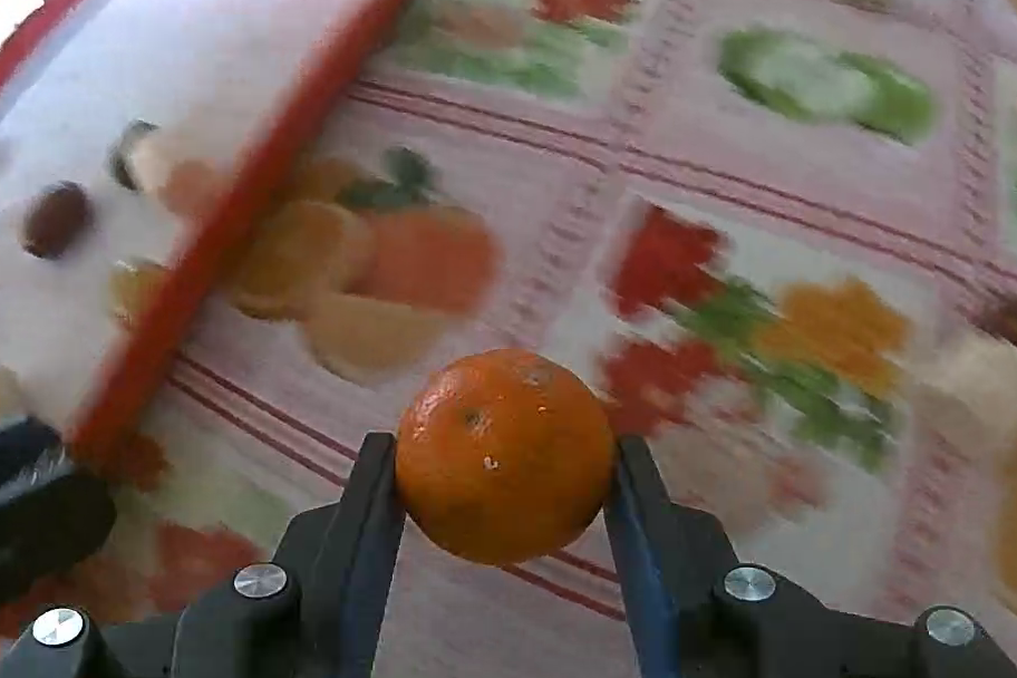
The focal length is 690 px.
To tow the red-rimmed tray at (x=231, y=34) toward the nearer side edge of the picture, do you pull it left?
Yes.

Scanning this image right to left, as in Arabic, would you reach the red-rimmed tray at (x=231, y=34) before or after the centre?
After.

